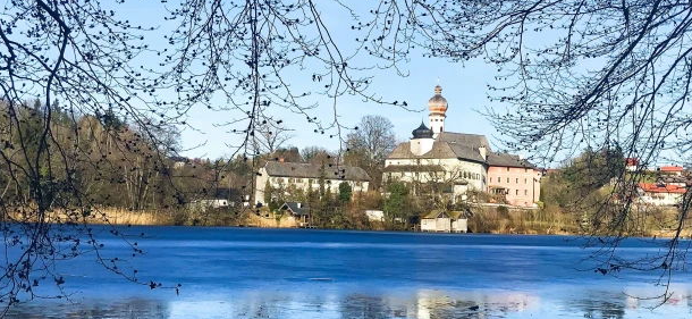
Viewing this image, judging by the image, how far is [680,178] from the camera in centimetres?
674

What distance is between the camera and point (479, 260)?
3617 cm

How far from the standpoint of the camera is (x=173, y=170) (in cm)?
501

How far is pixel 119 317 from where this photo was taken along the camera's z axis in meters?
14.8

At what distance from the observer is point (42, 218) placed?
504cm

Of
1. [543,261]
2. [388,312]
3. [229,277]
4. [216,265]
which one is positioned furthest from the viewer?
[543,261]

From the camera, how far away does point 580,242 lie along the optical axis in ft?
199

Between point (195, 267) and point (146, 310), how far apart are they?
11633 millimetres

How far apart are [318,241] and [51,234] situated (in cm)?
4864

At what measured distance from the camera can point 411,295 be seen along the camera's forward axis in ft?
65.1

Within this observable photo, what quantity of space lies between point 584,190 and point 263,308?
35.5 ft

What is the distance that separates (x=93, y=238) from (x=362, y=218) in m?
73.5

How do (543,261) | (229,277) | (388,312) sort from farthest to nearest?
(543,261) > (229,277) > (388,312)

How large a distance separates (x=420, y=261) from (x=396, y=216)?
44.3 meters

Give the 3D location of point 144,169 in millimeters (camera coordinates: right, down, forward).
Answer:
(-1237, 64, 5172)

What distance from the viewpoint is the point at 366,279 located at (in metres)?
24.3

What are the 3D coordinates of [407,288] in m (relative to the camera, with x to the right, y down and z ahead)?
(1.61, 3.37, 21.66)

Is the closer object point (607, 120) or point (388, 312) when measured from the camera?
point (607, 120)

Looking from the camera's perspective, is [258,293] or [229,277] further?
[229,277]

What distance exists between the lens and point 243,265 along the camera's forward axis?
97.1 feet

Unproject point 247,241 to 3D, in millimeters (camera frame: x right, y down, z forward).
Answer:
(-6007, 5012, 51285)

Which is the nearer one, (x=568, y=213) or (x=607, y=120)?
(x=607, y=120)

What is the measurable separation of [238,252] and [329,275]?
13216mm
